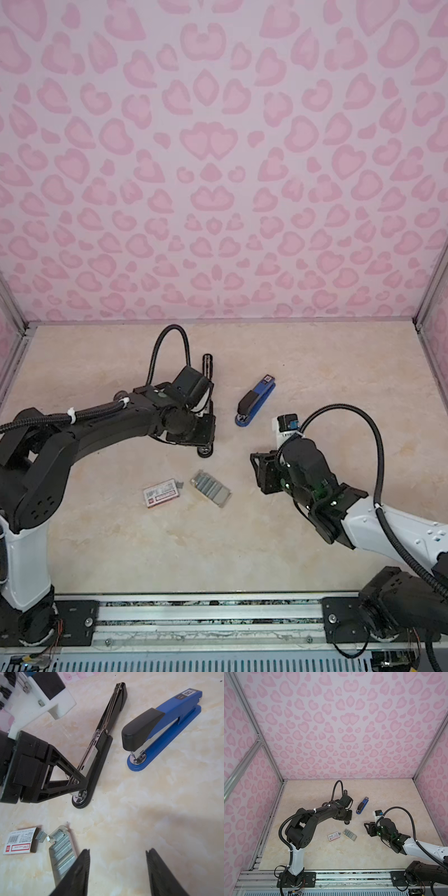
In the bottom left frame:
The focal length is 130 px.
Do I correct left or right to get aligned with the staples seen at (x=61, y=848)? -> left
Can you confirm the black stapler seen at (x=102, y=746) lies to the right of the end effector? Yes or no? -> no
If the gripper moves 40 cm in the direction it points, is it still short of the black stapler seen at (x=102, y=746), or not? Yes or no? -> no
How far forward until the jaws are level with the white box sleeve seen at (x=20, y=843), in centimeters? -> 9.6 cm
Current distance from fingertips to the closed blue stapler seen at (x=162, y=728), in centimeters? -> 17.1 cm
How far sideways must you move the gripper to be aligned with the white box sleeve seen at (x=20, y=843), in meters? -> left 0.172 m
